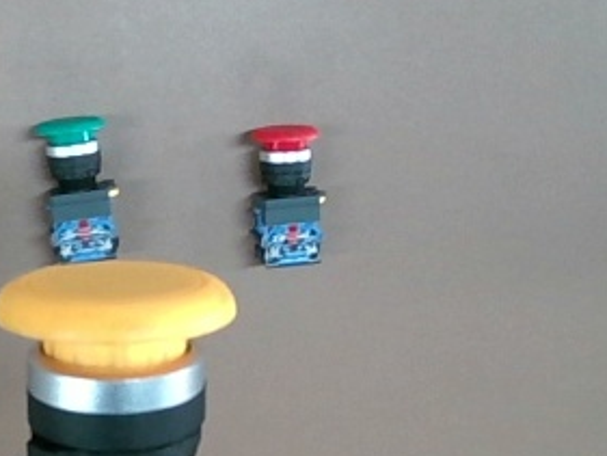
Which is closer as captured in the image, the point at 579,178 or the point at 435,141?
the point at 435,141

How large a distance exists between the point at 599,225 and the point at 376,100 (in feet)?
0.569

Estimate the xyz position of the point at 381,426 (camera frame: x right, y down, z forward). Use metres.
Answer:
(0.048, 0.128, 0.546)

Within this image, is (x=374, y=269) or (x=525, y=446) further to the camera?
(x=525, y=446)

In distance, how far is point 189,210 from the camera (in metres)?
0.487

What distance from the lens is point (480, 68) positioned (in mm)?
528

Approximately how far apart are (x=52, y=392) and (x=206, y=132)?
362 millimetres

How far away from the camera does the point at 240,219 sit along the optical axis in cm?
49.7

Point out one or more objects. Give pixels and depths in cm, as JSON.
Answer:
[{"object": "yellow button", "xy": [113, 310], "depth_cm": 13.2}]

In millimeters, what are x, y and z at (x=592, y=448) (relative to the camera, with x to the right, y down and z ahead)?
(194, 151, 598)

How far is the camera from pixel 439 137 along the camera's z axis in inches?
20.76

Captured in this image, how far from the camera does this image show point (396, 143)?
0.519 meters

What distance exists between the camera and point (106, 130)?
465 millimetres

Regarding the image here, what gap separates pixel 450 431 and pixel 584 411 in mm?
96

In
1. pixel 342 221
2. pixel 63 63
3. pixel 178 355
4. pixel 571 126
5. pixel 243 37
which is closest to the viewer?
pixel 178 355

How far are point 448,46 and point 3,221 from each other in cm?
28.1

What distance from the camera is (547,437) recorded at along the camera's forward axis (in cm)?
58.5

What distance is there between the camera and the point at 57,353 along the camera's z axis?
13.4 cm
